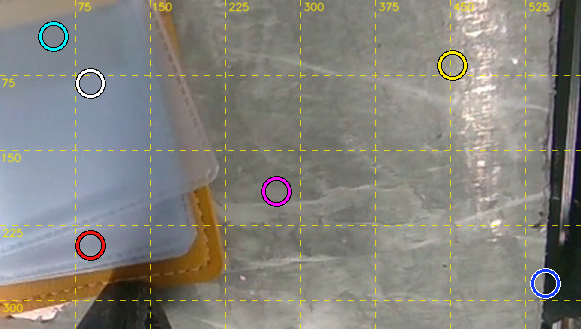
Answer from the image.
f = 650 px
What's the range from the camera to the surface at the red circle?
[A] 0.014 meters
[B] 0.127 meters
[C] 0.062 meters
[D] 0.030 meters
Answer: [B] 0.127 meters
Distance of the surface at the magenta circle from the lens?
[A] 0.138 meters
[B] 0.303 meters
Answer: [A] 0.138 meters
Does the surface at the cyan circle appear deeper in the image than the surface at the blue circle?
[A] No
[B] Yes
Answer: [A] No
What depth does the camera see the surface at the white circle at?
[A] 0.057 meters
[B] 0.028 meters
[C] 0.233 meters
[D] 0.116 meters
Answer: [D] 0.116 meters
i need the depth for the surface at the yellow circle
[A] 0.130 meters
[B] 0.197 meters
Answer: [A] 0.130 meters
